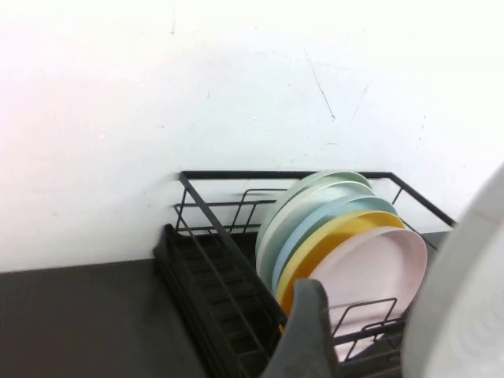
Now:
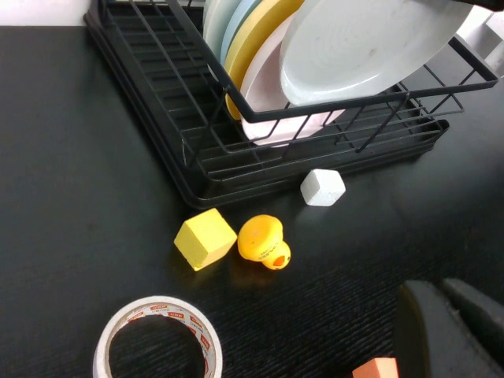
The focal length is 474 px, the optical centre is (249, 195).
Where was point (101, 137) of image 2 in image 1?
[163, 364]
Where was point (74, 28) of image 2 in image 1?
[144, 261]
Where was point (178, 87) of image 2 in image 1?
[234, 311]
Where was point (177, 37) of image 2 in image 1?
[232, 262]
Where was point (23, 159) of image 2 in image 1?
out of view
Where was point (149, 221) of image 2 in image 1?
out of view
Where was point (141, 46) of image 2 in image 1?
[201, 272]
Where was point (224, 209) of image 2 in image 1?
out of view
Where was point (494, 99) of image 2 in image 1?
out of view
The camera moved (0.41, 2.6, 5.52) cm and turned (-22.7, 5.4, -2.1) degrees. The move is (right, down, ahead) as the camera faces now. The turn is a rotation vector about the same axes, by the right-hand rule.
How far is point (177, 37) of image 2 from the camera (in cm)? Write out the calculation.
Same point in image 1: (232, 262)
Lens distortion: small
Without the rotation = (232, 262) rotated by (22.7, -5.4, 2.1) degrees = (186, 69)
Disparity in y = 69 - 37 = 32 px
Pixels from centre = 69 - 195 = -126 px
Depth = (focal length × move down - pixels from centre × move ahead) / disparity = (474 × 2.6 - (-126) × 5.52) / 32 = (1232.4 - (-695.52)) / 32 = 1927.92 / 32 = 60.2 cm
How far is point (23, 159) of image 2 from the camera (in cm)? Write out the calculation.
Same point in image 1: out of view, so can't triangulate
Depth ≈ 43.5 cm
